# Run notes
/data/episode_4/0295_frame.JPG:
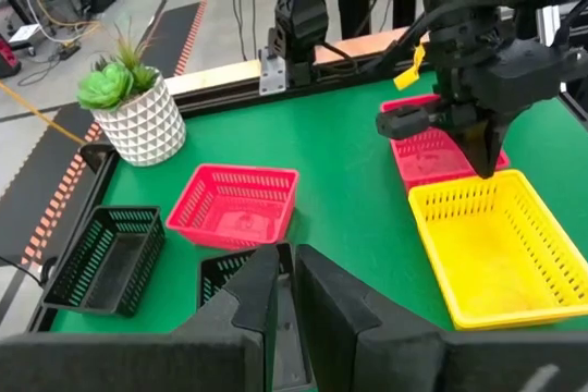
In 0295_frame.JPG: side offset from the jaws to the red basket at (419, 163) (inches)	8.3 to the right
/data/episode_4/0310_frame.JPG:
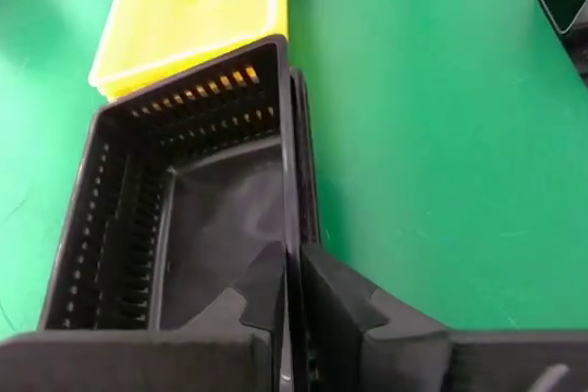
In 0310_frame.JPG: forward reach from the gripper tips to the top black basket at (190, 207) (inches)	3.7
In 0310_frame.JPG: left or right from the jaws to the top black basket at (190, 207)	left
